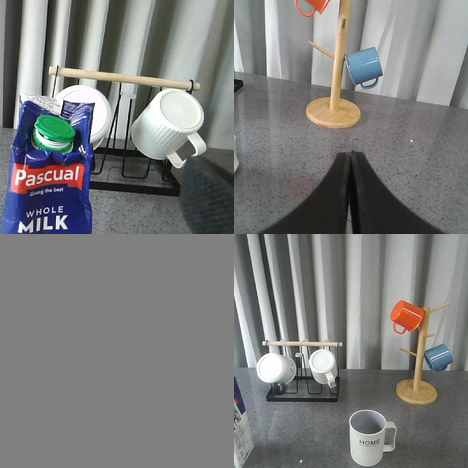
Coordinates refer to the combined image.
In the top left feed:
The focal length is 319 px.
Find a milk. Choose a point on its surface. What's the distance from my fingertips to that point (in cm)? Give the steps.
Where the fingertips would meet: at (69, 194), depth ≈ 11.6 cm
Milk: at (51, 201), depth ≈ 22.7 cm
Forward = object depth - fingertip depth = 22.7 - 11.6 = 11.1 cm
Right of the fingertips ≈ -1.3 cm
Down from the fingertips ≈ 3.7 cm
Straight-line distance = √(forward² + right² + down²) = √(11.1² + (-1.3)² + 3.7²) = 11.8 cm
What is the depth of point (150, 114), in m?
0.472
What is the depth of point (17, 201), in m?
0.215
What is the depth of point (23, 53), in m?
0.637
